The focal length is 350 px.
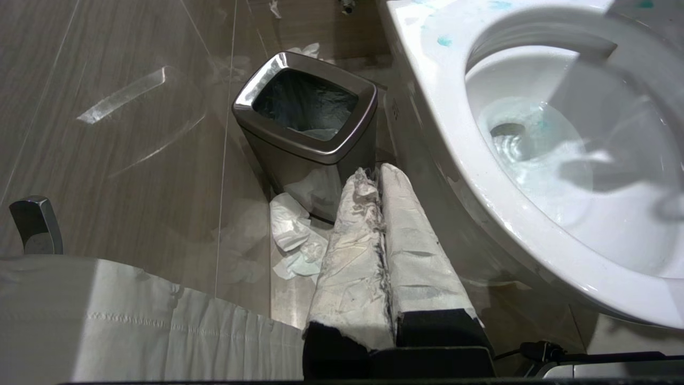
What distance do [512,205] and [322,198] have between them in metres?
0.427

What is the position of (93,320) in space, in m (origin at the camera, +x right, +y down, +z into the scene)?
(-0.109, 0.054, 0.151)

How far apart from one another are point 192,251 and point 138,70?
22.8 centimetres

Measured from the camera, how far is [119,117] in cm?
34.7

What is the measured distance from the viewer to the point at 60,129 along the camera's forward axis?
0.276 m

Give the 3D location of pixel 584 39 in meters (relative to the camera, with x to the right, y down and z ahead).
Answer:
(0.368, -0.239, 0.524)

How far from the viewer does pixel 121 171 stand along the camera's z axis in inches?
13.47

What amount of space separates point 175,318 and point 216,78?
0.509m

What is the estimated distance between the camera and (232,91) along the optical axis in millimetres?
701

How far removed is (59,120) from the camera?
277 millimetres

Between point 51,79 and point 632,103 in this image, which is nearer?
point 51,79

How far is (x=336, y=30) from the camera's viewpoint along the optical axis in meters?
0.984

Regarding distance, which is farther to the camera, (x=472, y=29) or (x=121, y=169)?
(x=472, y=29)

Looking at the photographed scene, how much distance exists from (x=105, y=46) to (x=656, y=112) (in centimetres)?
68.9

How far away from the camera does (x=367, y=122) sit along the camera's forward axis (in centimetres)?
59.7

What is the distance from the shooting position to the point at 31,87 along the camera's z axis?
0.258 meters

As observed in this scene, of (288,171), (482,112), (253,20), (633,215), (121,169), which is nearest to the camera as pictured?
(121,169)
